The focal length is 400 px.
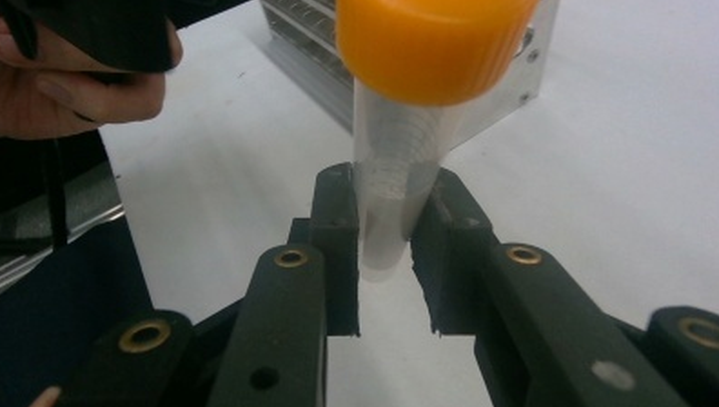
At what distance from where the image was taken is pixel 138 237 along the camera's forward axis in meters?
0.250

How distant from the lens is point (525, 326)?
0.060 meters

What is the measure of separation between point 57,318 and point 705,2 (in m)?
0.530

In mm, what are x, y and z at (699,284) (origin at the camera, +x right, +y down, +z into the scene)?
(152, 36, 176)

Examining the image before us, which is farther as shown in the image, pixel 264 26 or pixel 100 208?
pixel 100 208

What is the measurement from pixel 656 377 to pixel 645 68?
30.0 centimetres

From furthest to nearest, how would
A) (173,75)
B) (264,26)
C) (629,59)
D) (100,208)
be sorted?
(100,208) → (264,26) → (173,75) → (629,59)

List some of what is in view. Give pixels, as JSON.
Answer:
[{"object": "tube", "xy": [393, 209]}]

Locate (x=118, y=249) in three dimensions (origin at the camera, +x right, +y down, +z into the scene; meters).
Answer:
(-0.182, 0.035, 0.293)

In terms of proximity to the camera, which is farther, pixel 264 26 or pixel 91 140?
pixel 91 140

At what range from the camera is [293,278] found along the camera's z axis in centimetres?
6.9

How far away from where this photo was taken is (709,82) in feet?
0.836

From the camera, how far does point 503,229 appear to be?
21.0 centimetres

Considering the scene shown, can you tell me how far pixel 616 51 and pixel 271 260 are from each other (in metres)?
0.322

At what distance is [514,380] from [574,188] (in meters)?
0.182

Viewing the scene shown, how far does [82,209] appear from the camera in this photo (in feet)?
3.957

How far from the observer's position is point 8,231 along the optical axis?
1261 mm

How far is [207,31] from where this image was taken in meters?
0.424
